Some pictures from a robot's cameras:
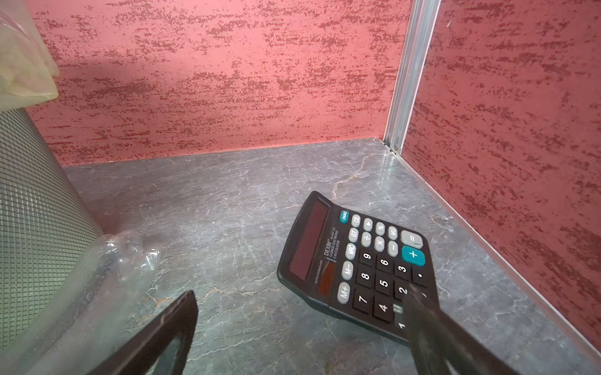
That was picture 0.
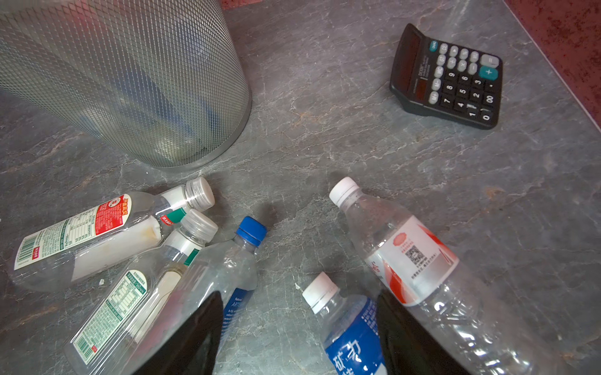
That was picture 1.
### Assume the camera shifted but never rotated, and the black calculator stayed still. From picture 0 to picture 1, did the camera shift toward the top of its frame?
No.

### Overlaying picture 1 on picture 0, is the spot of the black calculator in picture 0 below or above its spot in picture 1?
Below.

